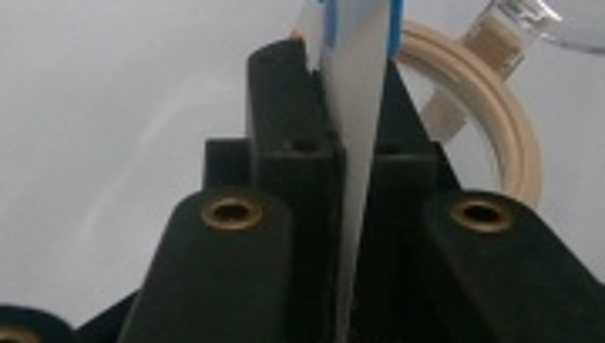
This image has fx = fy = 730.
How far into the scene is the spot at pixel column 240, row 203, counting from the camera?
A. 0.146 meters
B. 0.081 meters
B.
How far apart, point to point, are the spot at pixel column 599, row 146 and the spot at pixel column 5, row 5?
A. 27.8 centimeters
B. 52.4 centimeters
A.
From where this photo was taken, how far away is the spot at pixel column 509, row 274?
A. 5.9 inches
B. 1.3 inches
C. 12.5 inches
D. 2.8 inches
D.
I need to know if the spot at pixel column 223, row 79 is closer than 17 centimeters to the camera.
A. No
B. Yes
A.
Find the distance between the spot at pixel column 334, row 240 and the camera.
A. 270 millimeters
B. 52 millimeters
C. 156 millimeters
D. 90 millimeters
D.
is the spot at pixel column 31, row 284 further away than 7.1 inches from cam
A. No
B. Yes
B.
